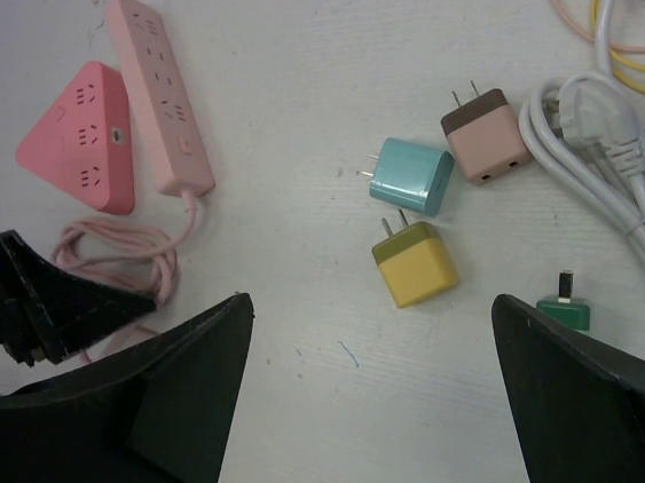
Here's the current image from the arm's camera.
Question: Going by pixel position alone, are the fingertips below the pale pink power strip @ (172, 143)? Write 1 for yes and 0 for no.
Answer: 1

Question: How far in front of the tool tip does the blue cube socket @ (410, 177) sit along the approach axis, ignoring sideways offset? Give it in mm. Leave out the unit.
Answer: 134

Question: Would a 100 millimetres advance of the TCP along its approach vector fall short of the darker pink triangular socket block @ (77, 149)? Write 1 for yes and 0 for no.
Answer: 1

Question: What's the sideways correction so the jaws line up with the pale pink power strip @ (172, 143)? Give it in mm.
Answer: left by 169

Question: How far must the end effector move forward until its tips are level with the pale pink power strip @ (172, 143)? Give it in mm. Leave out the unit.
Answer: 226

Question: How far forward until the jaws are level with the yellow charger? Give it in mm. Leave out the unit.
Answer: 90

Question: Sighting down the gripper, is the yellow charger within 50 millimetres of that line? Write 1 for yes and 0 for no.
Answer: 0

